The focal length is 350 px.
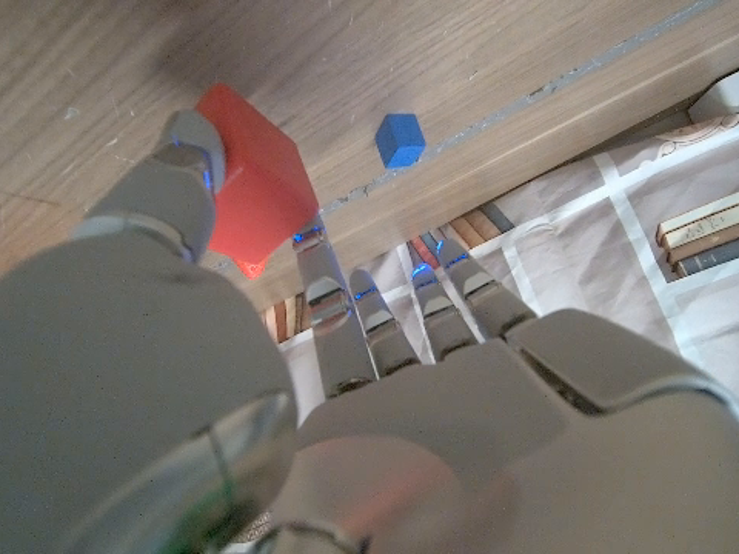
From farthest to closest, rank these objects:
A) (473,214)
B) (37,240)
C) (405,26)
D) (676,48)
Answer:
(473,214), (676,48), (37,240), (405,26)

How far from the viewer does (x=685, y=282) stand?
415mm

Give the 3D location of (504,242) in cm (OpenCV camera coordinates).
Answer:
(20.7, -4.8, 51.2)

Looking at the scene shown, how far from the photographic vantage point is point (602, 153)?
45.9 cm

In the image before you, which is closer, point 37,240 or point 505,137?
point 37,240

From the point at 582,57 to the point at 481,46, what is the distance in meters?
0.110

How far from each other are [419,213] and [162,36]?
1.165 feet

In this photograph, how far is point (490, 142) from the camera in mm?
343

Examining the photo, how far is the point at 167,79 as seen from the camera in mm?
168

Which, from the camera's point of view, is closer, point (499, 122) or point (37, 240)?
point (37, 240)

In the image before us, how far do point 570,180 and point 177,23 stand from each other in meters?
0.491

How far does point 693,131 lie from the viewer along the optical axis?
0.402 m

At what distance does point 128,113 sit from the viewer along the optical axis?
0.179 meters

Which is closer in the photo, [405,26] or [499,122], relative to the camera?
[405,26]

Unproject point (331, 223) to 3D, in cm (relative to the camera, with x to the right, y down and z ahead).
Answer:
(-4.1, -5.5, 39.9)

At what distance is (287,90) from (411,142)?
0.090m

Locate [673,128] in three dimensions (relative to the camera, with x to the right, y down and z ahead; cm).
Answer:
(40.5, -18.1, 43.1)

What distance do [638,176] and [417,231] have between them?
0.310m

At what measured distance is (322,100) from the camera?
0.699 feet

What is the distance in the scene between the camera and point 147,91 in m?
0.171

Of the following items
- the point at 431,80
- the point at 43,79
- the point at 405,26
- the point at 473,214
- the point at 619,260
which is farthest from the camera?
the point at 473,214

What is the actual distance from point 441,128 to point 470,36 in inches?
3.38

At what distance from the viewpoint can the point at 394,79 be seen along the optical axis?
0.215m
